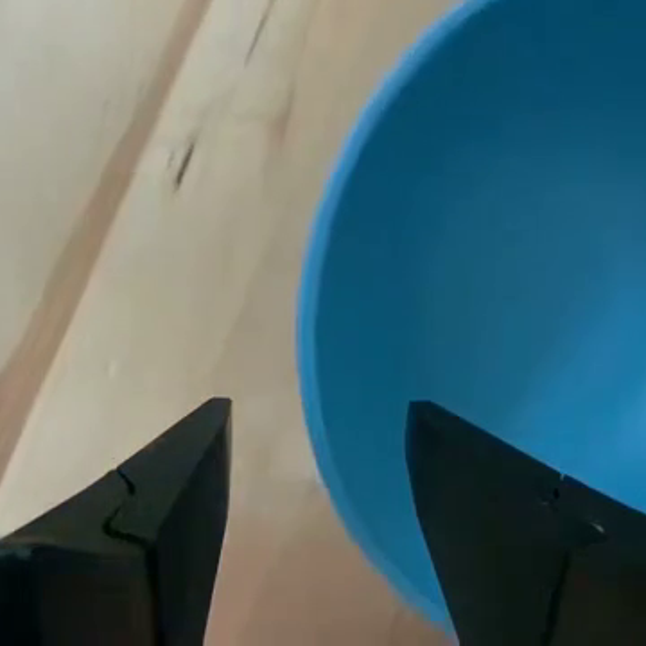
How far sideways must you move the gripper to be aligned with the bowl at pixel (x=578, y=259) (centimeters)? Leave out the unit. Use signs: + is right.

+7.3

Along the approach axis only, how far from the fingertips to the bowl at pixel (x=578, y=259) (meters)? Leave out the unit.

0.060

